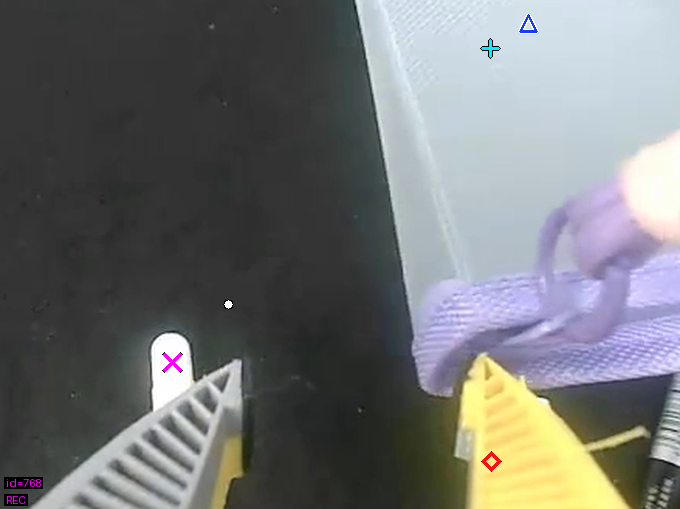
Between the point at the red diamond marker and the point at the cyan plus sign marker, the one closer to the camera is the point at the red diamond marker.
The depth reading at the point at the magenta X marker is 8 inches.
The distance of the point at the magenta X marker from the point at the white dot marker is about 1 inch.
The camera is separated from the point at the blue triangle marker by 9 inches.
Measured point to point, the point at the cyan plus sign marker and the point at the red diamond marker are 6 inches apart.
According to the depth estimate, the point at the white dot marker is 9 inches from the camera.
